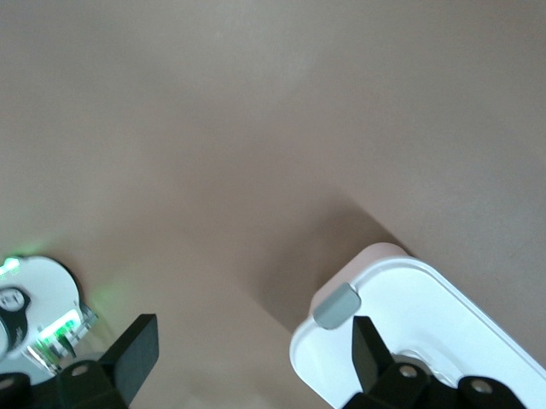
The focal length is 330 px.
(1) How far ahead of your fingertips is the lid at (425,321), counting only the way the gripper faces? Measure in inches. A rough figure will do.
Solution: About 9 in
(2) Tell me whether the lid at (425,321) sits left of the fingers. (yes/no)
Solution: No
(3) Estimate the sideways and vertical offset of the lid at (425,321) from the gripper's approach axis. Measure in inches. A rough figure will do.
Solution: 8 in right; 4 in down
